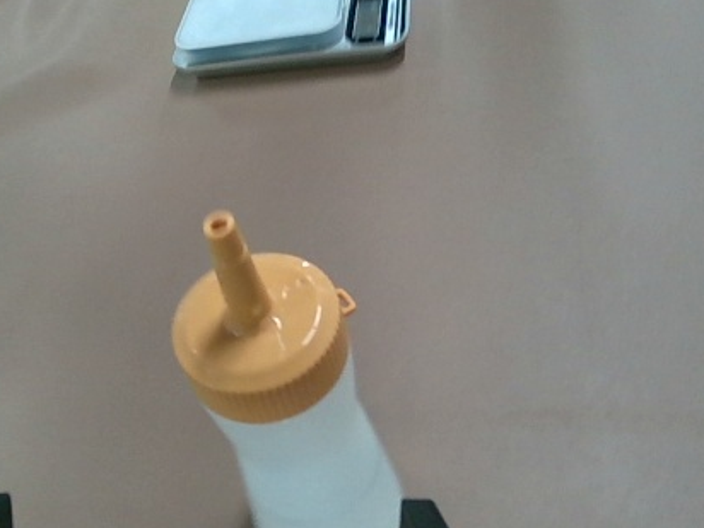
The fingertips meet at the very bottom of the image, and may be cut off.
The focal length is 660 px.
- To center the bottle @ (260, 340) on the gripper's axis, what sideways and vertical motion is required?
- right by 1.3 centimeters; up by 3.6 centimeters
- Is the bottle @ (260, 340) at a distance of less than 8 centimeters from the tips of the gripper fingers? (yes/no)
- yes
